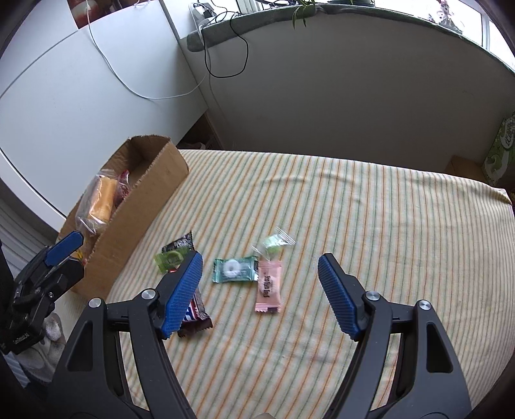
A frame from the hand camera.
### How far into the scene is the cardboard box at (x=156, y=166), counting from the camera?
22.6cm

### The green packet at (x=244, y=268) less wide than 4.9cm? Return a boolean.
true

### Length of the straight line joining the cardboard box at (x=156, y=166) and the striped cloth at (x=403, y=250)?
29.4cm

